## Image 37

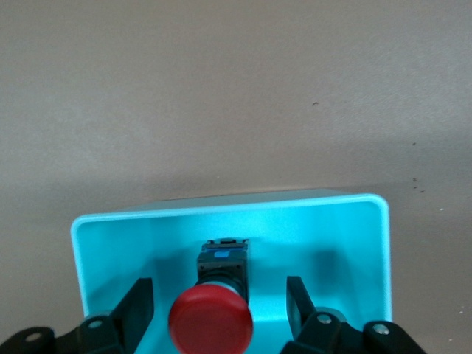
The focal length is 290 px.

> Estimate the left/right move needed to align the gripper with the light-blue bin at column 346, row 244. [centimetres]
7.6 cm to the right
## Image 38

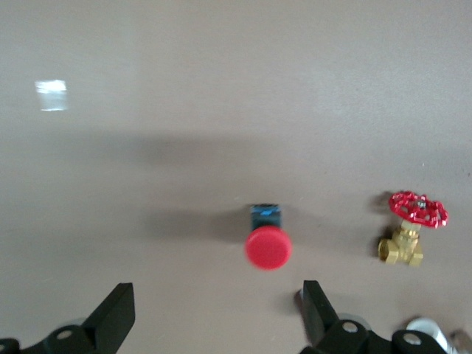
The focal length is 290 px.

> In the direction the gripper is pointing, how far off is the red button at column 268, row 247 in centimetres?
6.9 cm
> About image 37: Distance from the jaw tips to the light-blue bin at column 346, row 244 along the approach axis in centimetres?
0.9 cm
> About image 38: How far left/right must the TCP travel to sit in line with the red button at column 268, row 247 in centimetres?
3.5 cm to the right
